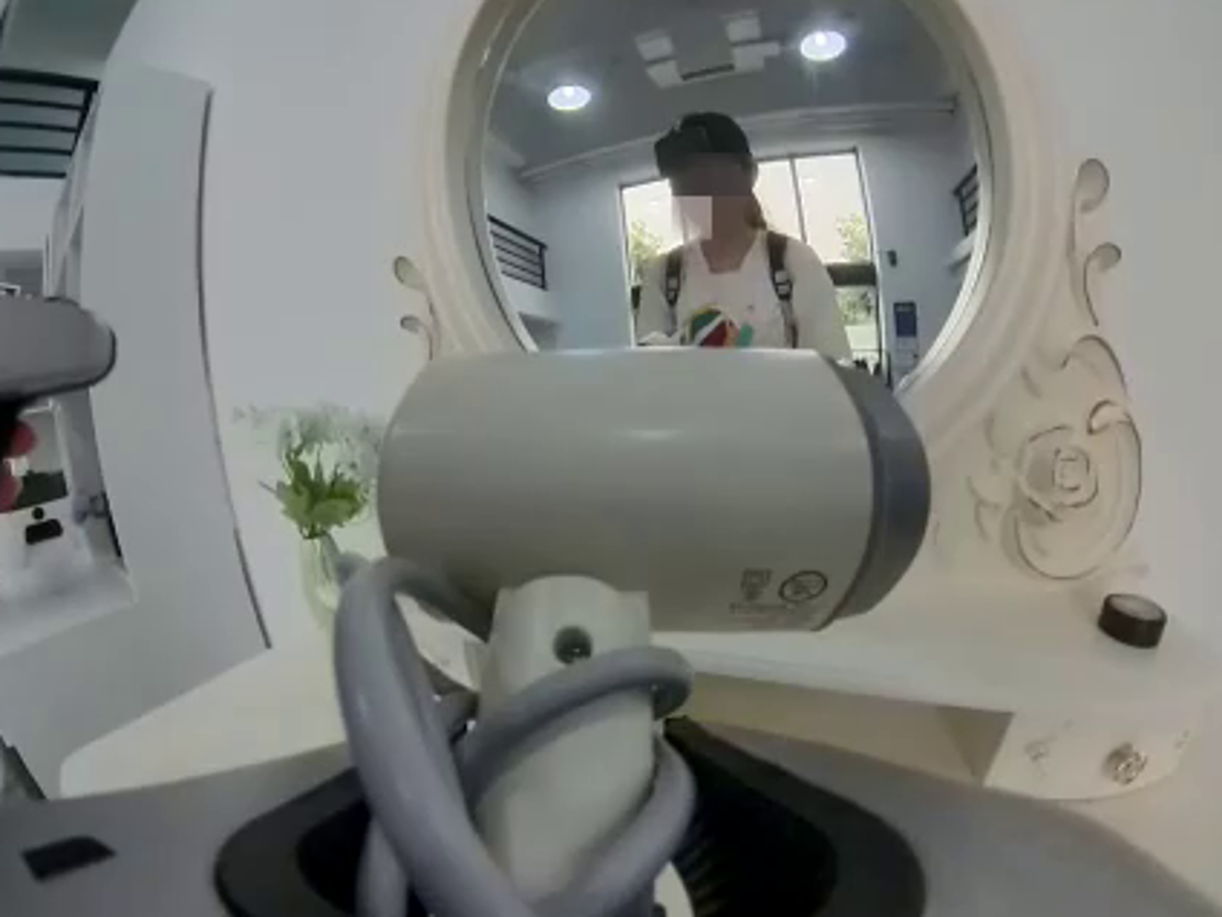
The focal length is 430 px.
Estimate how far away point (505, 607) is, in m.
0.10
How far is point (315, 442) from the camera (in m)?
0.40
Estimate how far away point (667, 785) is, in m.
0.08
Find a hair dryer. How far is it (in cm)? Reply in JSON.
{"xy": [644, 491], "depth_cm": 9.2}
